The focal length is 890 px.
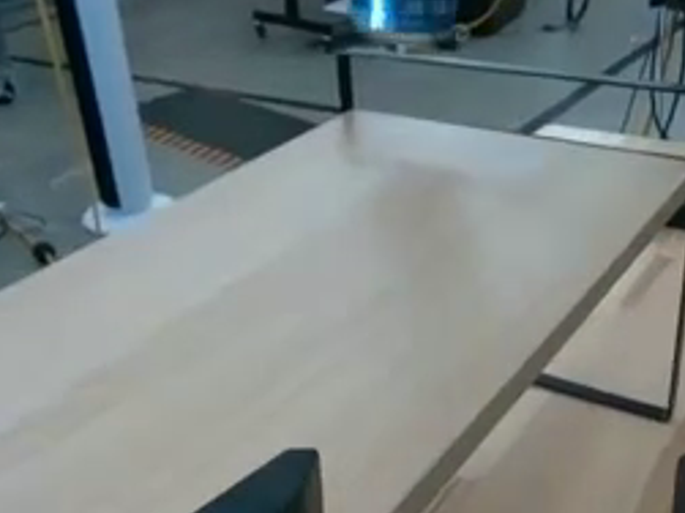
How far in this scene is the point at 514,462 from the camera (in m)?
0.440

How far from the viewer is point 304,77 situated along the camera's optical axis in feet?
12.871

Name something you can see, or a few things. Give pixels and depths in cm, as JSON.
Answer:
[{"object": "shelf", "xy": [222, 328], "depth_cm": 30.5}]

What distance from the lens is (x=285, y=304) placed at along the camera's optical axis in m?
0.317

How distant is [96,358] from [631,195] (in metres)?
0.227

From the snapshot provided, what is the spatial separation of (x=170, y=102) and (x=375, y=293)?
3607 millimetres

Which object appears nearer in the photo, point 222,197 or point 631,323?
point 222,197

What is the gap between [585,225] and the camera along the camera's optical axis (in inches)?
13.94

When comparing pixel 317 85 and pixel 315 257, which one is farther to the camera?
pixel 317 85

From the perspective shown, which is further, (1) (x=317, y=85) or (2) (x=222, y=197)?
(1) (x=317, y=85)

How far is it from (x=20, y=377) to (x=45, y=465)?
0.049 metres

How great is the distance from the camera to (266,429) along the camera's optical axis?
251mm

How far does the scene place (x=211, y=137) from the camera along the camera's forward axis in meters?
3.399

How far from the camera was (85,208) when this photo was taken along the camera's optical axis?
2959 mm

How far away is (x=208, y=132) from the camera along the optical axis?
3.462 metres

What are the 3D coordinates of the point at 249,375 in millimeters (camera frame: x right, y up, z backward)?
(-28, -37, -277)

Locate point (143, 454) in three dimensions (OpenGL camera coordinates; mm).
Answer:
(-55, -55, -246)

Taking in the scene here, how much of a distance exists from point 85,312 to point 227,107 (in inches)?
136.03
